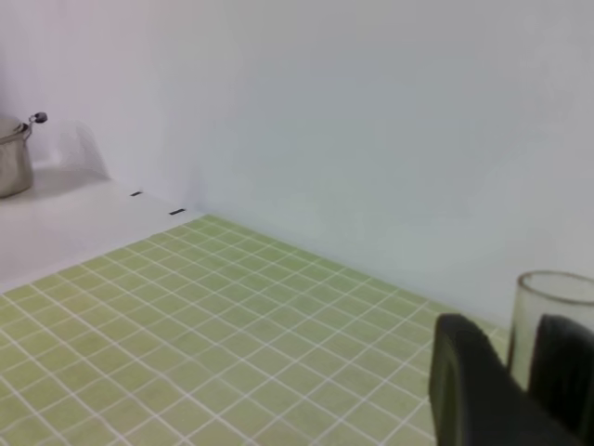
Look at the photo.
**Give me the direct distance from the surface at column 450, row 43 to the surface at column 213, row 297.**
My estimate is 438 millimetres.

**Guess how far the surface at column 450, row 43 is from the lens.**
Around 644 millimetres.

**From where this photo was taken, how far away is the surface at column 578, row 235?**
Its depth is about 619 millimetres.

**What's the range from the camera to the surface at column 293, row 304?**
The surface at column 293, row 304 sits about 762 millimetres away.

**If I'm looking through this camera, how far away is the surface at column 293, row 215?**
908 millimetres from the camera.

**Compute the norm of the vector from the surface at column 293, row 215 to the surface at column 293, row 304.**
They're about 193 millimetres apart.

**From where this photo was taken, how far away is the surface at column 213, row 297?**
Maybe 778 millimetres.

